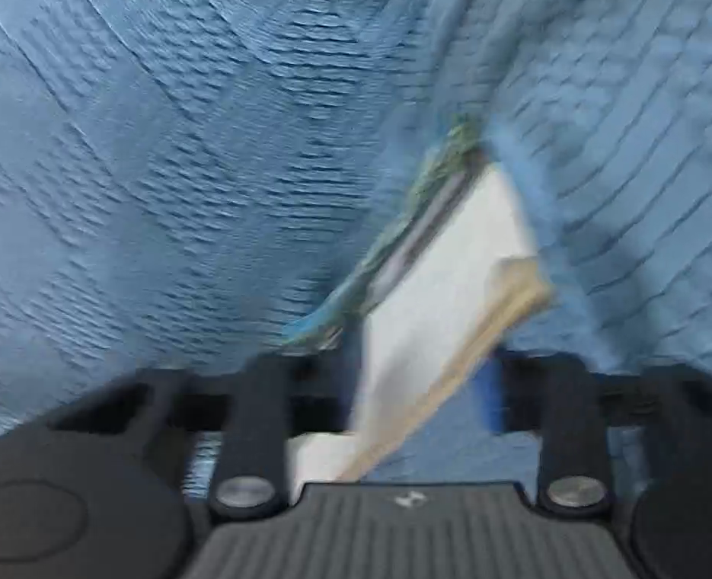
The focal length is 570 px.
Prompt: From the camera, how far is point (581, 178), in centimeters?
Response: 20.1 centimeters

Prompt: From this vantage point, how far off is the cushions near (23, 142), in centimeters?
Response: 31.6 centimeters

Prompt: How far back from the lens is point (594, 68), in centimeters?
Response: 19.1 centimeters

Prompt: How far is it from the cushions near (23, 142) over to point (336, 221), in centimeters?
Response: 22.3 centimeters

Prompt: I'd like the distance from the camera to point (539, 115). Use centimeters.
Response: 22.5 centimeters

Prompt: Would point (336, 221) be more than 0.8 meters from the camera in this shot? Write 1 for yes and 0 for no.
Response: 0

